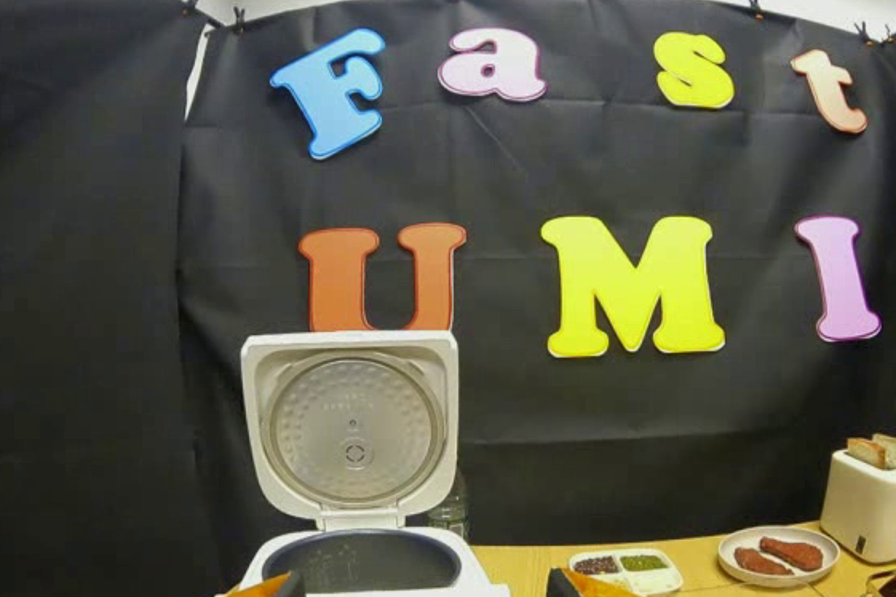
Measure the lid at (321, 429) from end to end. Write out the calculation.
True size ~ 22.4 cm
Edge pixels: (249, 431), (455, 426)
Size in pixels = sqrt((455 - 249)**2 + (431 - 426)**2) = 206 px
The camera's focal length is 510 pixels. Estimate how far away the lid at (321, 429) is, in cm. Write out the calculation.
Distance = focal length * true size / size in pixels = 510 * 22.4 / 206 = 55.5 cm
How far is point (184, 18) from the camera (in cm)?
82.0
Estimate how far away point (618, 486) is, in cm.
86.0
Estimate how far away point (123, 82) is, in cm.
71.6
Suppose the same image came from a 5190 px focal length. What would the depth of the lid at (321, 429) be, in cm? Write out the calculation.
Distance = focal length * true size / size in pixels = 5190 * 22.4 / 206 = 564.3 cm
